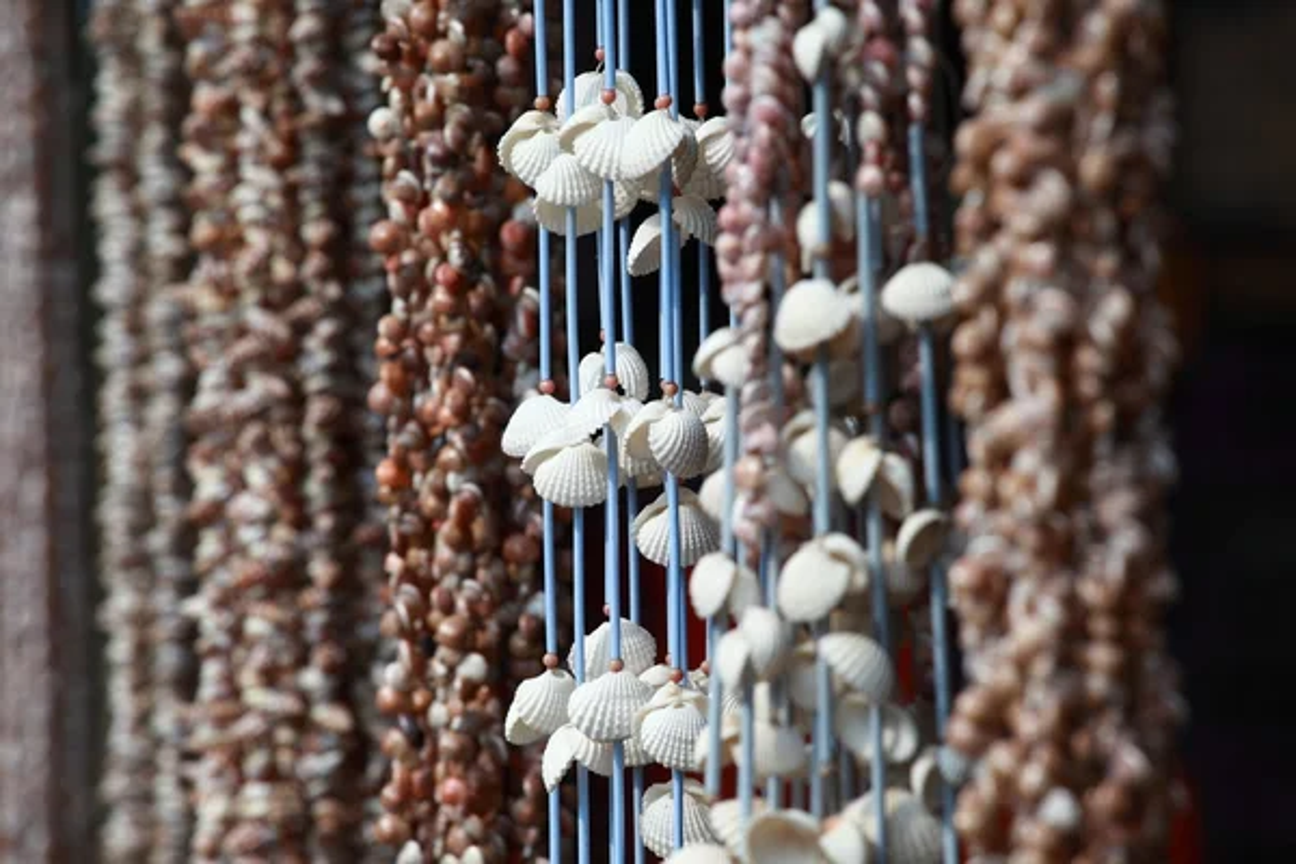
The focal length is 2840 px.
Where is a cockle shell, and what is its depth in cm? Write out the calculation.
Pixel: (687, 528)
Opposite edges: (631, 530), (718, 530)
Size in pixels = 718 - 631 = 87 px
Real size ≈ 2.9 cm
Depth = focal length × real size / size in pixels = 2840 × 2.9 / 87 = 94.7 cm
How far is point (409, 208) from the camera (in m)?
1.06
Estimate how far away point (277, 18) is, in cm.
121.3
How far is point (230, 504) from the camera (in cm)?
123.5
